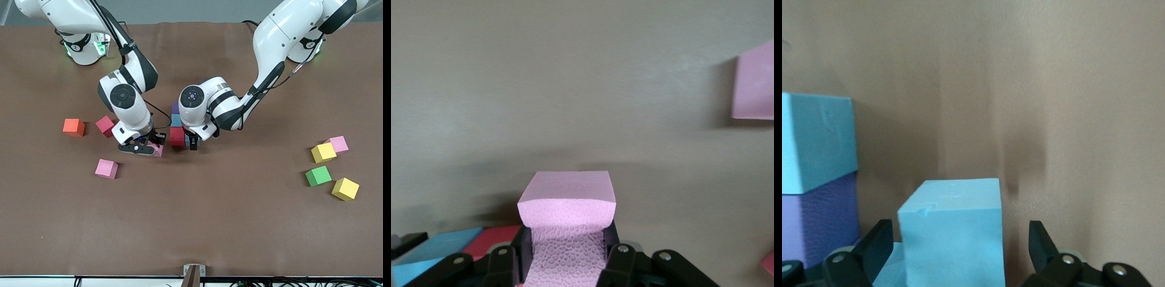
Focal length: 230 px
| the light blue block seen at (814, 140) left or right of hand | left |
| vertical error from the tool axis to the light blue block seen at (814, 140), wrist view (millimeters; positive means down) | -67 |
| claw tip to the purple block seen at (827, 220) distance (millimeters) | 93 |
